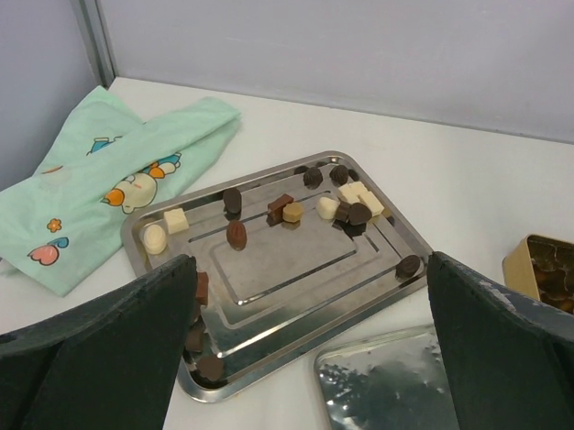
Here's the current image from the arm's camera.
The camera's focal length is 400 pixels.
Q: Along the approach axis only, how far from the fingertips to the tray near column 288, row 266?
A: About 18.0cm.
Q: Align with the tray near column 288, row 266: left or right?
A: Hmm, left.
